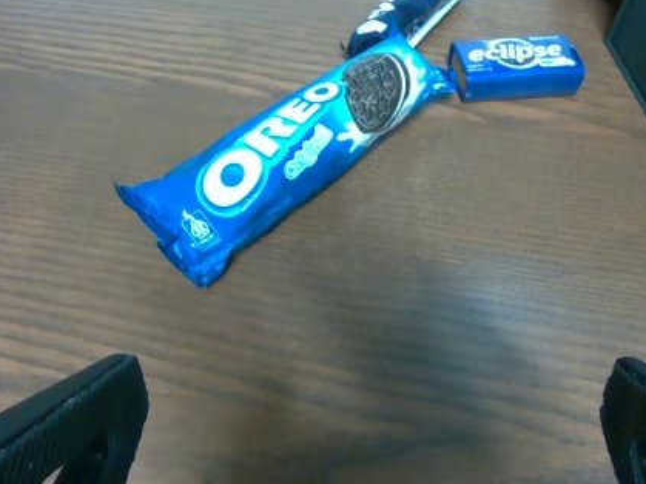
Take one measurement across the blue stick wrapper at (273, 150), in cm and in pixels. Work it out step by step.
Physical size ≈ 16.1 cm
Edge pixels: (157, 240), (409, 46)
Size in pixels = √((409 − 157)² + (240 − 46)²) = 318 px
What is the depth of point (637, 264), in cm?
24.5
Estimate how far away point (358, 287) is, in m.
0.23
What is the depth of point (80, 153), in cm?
27.4
